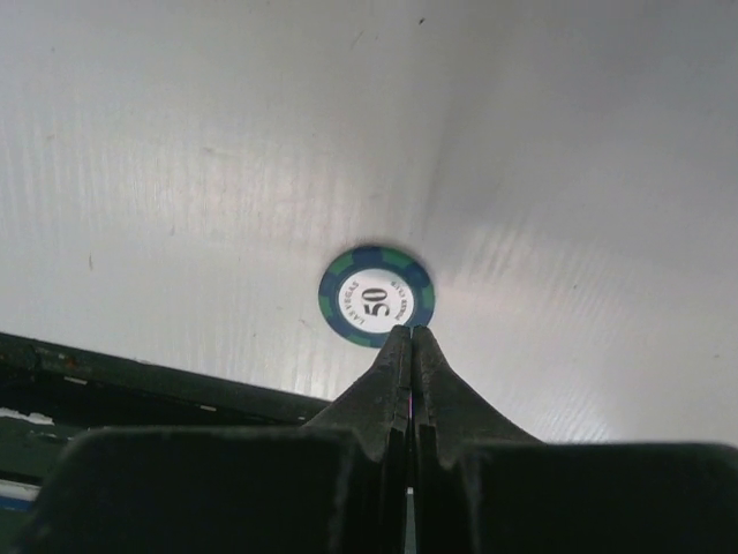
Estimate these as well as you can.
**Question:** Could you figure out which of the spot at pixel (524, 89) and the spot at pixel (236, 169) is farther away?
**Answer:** The spot at pixel (236, 169).

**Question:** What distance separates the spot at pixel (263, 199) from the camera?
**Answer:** 16.1 cm.

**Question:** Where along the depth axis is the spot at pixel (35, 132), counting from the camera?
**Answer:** 15.9 cm.

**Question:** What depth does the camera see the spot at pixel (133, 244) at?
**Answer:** 17.5 cm.

